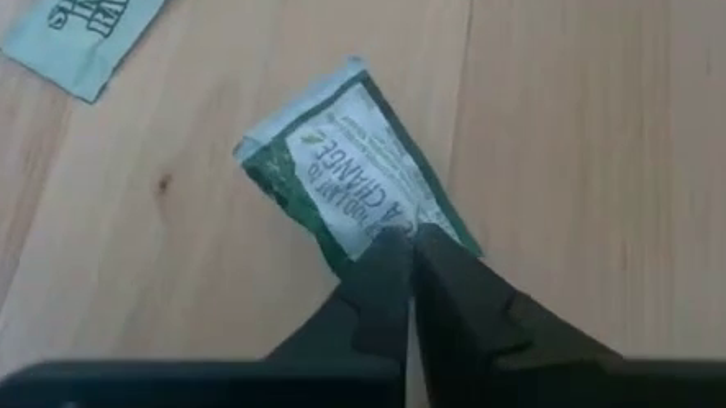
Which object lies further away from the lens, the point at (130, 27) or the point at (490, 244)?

point at (130, 27)

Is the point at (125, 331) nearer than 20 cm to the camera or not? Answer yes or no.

yes

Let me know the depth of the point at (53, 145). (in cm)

11.3

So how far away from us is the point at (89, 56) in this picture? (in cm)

12.2

